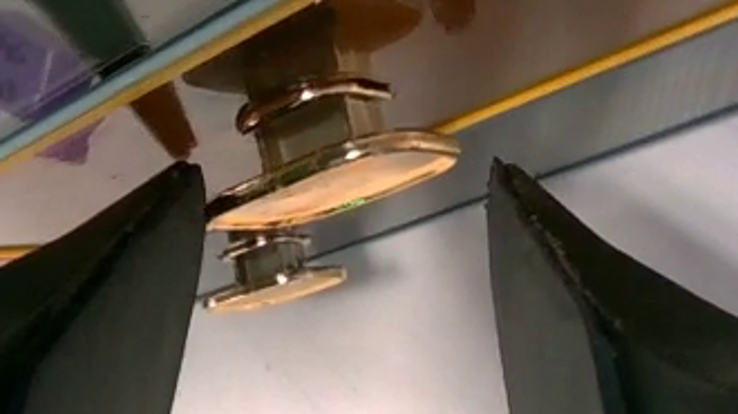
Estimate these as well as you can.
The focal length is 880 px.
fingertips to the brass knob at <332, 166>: 0.027 meters
